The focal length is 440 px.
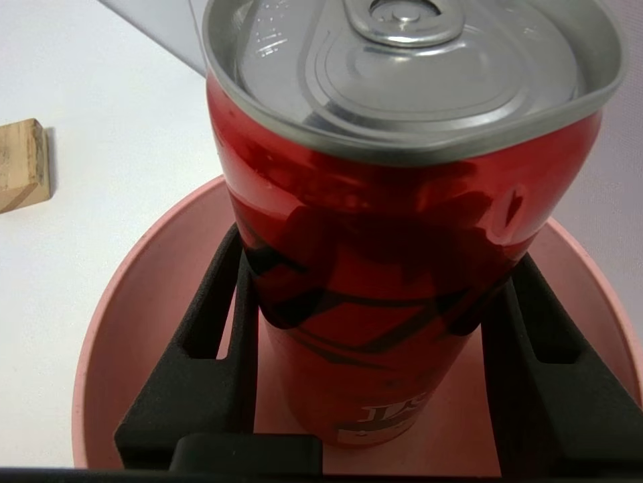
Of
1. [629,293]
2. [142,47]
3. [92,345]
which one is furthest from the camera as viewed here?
[142,47]

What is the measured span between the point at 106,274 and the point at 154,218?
0.042 metres

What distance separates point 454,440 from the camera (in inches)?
6.87

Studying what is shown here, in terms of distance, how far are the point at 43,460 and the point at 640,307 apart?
0.251m

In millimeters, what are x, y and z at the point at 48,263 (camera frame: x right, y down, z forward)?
(-147, 12, 235)

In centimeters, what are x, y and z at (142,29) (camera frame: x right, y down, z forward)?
(-15.8, -18.6, 38.3)

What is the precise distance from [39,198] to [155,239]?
15.9cm

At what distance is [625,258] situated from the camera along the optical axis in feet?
0.548

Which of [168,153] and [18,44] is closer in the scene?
[168,153]

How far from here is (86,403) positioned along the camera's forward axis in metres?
0.114

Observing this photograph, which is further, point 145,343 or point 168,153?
point 168,153

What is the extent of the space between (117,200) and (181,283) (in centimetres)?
13.2

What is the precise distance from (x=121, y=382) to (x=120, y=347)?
0.010 m

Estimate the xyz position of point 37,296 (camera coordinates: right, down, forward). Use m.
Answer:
(-0.145, 0.028, 0.222)

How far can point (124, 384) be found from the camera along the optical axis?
0.423 ft

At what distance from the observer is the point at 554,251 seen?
0.487 feet

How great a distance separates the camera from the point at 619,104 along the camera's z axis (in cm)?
14.0

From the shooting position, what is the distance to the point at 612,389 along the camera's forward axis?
7.6 cm

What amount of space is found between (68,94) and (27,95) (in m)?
0.030

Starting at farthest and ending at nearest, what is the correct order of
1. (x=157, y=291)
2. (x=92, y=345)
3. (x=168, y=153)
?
(x=168, y=153) > (x=157, y=291) > (x=92, y=345)

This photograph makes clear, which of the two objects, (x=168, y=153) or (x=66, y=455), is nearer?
(x=66, y=455)

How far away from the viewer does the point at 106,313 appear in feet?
0.422

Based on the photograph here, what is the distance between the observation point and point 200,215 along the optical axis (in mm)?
159
